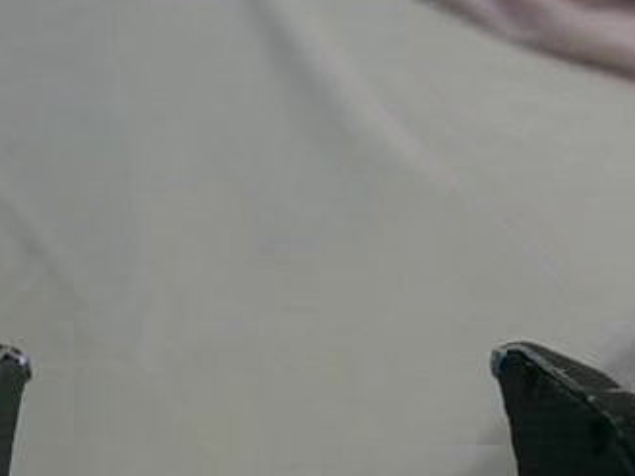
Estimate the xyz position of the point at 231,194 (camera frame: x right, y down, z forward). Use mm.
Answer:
(-58, -28, 542)

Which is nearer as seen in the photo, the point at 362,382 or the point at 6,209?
the point at 362,382

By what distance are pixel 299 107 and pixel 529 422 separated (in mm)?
506

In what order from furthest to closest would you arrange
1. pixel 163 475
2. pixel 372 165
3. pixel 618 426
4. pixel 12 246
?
pixel 372 165, pixel 12 246, pixel 163 475, pixel 618 426

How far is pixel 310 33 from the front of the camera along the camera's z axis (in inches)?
25.84

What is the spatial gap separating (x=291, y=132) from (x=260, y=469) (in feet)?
0.827

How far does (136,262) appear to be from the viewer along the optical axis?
1.647 ft

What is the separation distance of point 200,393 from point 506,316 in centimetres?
18.9

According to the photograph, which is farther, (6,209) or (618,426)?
(6,209)

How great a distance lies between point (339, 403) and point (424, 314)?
8.0 cm

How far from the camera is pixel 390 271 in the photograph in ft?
1.678

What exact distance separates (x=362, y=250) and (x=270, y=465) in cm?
15.5

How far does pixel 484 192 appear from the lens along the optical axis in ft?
1.832

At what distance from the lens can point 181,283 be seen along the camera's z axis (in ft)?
1.622

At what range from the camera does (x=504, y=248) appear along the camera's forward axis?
0.530 meters

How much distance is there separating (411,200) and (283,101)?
127mm

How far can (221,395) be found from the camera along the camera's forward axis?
1.476 ft

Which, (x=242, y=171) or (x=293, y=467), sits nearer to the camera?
(x=293, y=467)

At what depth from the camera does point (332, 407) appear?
1.484ft

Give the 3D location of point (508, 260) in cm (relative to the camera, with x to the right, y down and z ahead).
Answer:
(11.7, 1.5, 52.5)

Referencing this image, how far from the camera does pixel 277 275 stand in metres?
0.503

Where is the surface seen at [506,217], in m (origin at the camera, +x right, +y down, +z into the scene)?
(0.120, -0.012, 0.546)

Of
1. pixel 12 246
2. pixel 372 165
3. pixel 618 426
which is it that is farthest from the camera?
pixel 372 165
